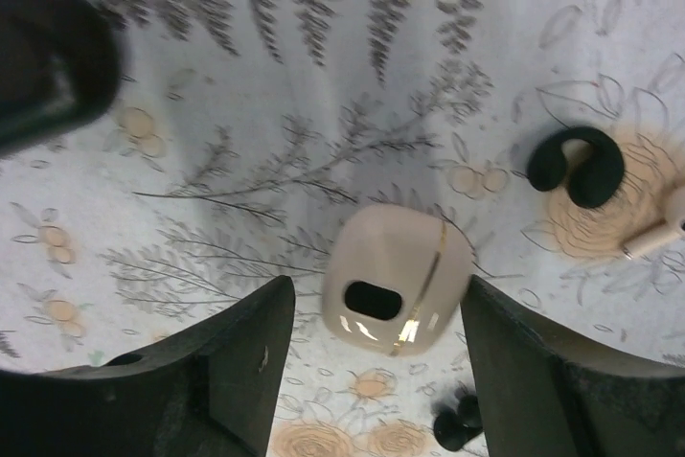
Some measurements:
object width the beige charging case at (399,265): 4.5 cm.
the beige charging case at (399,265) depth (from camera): 13.1 cm.
